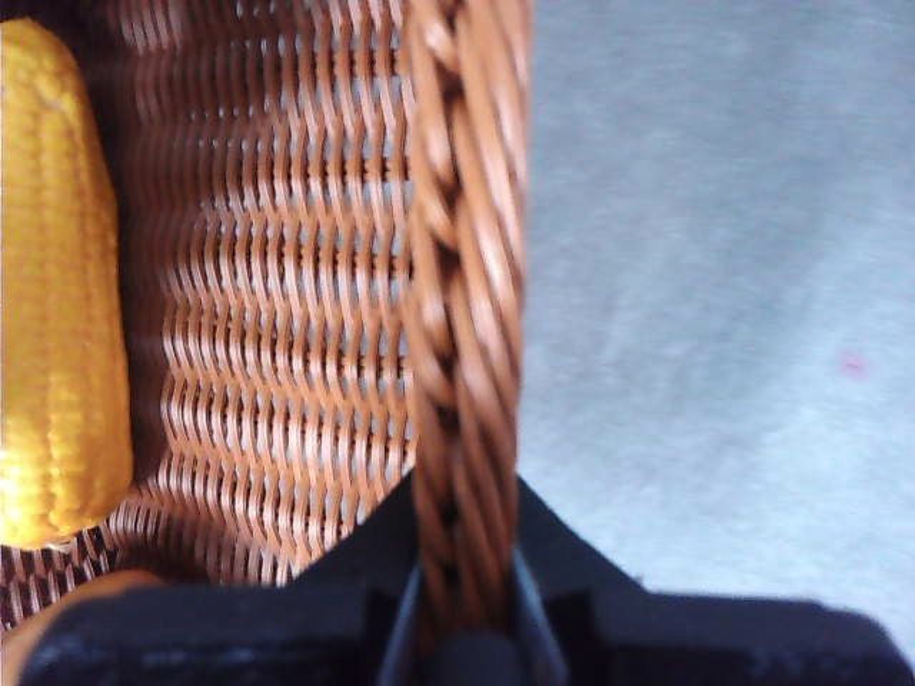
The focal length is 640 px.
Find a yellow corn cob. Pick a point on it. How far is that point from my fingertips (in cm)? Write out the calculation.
Where the fingertips would meet: at (468, 465), depth ~ 13.4 cm
Yellow corn cob: at (57, 286), depth ~ 19.1 cm
Forward = object depth - fingertip depth = 19.1 - 13.4 = 5.7 cm
Right of the fingertips ~ -12.1 cm
Down from the fingertips ~ -4.2 cm
Total distance = sqrt(forward**2 + right**2 + down**2) = sqrt(5.7**2 + (-12.1)**2 + (-4.2)**2) = 14.0 cm
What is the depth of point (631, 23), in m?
0.269
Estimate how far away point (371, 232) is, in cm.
17.5
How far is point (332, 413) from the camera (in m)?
0.185
